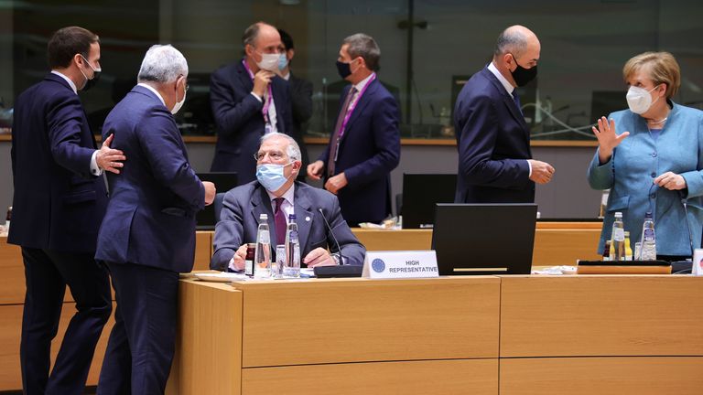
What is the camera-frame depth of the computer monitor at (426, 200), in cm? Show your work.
Opposite edges: (401, 200), (454, 200)
Real size across the view ≈ 27.0 cm
Size in the image = 454 - 401 = 53 px
Focal length ≈ 2060 px
Depth = focal length × real size / size in the image = 2060 × 27.0 / 53 = 1049.4 cm
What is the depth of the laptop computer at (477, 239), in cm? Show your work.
Opposite edges: (431, 239), (535, 239)
Real size across the view ≈ 35.1 cm
Size in the image = 535 - 431 = 104 px
Depth = focal length × real size / size in the image = 2060 × 35.1 / 104 = 695.2 cm
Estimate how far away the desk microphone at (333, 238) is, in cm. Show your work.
Opposite edges: (322, 209), (341, 265)
Real size across the view ≈ 23.3 cm
Size in the image = √((341 - 322)² + (265 - 209)²) = 59 px
Depth = focal length × real size / size in the image = 2060 × 23.3 / 59 = 813.5 cm
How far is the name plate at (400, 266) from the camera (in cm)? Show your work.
Opposite edges: (363, 265), (437, 264)
Real size across the view ≈ 24.6 cm
Size in the image = √((437 - 363)² + (265 - 264)²) = 74 px
Depth = focal length × real size / size in the image = 2060 × 24.6 / 74 = 684.8 cm
